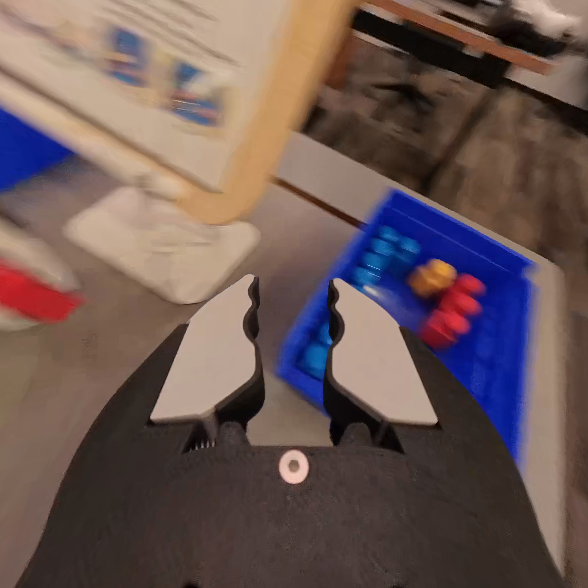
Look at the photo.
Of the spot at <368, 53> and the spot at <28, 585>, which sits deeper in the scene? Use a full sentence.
Of the spot at <368, 53> and the spot at <28, 585>, the one farther from the camera is the spot at <368, 53>.
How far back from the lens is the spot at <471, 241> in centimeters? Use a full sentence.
Seen from the camera, the spot at <471, 241> lies at a depth of 34.1 cm.
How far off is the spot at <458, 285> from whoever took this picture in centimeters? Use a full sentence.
Measured from the camera, the spot at <458, 285> is 35.6 cm away.
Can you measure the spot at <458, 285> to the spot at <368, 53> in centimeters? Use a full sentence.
The spot at <458, 285> and the spot at <368, 53> sit about 380.5 cm from each other.
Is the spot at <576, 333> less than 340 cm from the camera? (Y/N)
Y
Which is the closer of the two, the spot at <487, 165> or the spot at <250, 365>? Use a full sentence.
Of the spot at <487, 165> and the spot at <250, 365>, the one in front from the camera's view is the spot at <250, 365>.
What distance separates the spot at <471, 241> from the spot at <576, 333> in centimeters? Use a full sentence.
In the real scene, the spot at <471, 241> and the spot at <576, 333> are separated by 177.7 cm, point to point.
